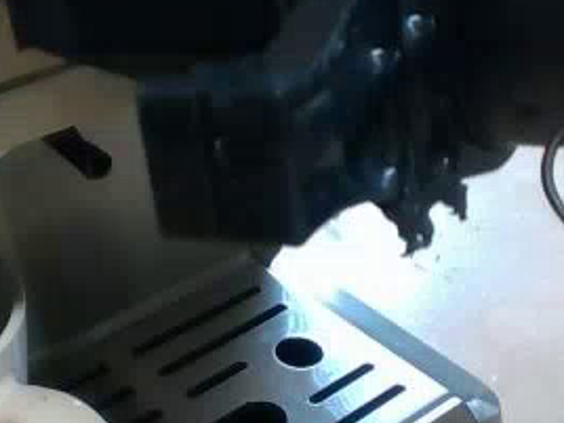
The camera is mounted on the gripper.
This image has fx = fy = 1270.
Q1. Camera distance of the drip tray near (419, 371), in metres? Answer in a sentence.
A1. Seen from the camera, the drip tray near (419, 371) lies at a depth of 0.487 m.

Q2. What's the depth to the spot at pixel (539, 64), in metres? Answer in a sentence.
A2. The estimated depth of the spot at pixel (539, 64) from the camera is 0.183 m.

Q3. What is the distance between the camera and the spot at pixel (257, 308), in metres? Answer in a sentence.
A3. The spot at pixel (257, 308) appears at a camera distance of 0.508 m.

Q4. Determine whether the spot at pixel (169, 350) or the spot at pixel (518, 165) is closer to the camera. Answer in a sentence.
A4. Between the spot at pixel (169, 350) and the spot at pixel (518, 165), the one that comes first in depth is the spot at pixel (169, 350).

Q5. In the actual world, the drip tray near (419, 371) is how far from the spot at pixel (518, 165), in metres? Answer in a sentence.
A5. Between the drip tray near (419, 371) and the spot at pixel (518, 165), the distance is 0.283 m.

Q6. quick q: the spot at pixel (224, 392) under 0.3 m from the cam?
A6. No

Q7. Give me the depth of the spot at pixel (331, 205). Report lengths in metres. Answer in a sentence.
A7. Judging by eye, the spot at pixel (331, 205) is 0.155 m from the camera.

Q8. Does the spot at pixel (148, 398) sit beyond the 0.6 m mark from the camera?
A8. No

